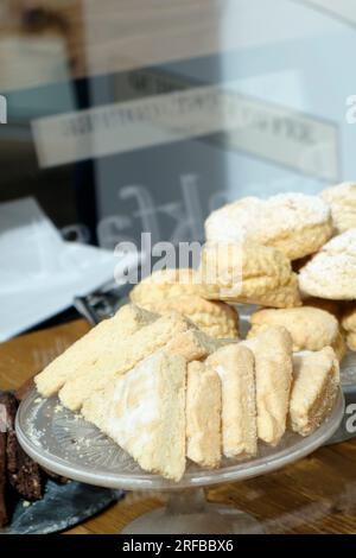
* **physical length of the stack of shortbread near [190, 390]:** 27 centimetres
* **the glass cake stand near [122, 471] overall length:** 28 centimetres
* **the stack of shortbread near [190, 390] depth (from camera):** 111 centimetres
* **nearest pick (the glass cake stand near [122, 471], the chocolate cake slice near [23, 470]):** the glass cake stand
